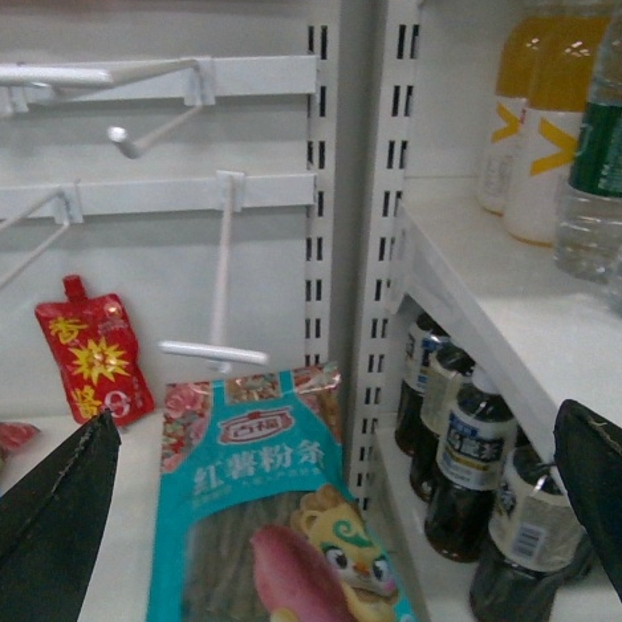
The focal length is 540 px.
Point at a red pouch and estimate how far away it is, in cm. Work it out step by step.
Pixel: (89, 333)
Edges: (67, 276), (122, 425)
Size in pixels = sqrt((122 - 67)^2 + (425 - 276)^2) = 159 px
Physical size ≈ 17.4 cm
Distance from the camera = focal length * physical size / size in pixels = 540 * 17.4 / 159 = 59.1 cm
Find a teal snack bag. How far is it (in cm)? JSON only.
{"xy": [265, 541], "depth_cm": 41.0}
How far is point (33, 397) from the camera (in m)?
0.606
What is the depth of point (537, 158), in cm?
39.6
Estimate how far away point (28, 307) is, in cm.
54.8
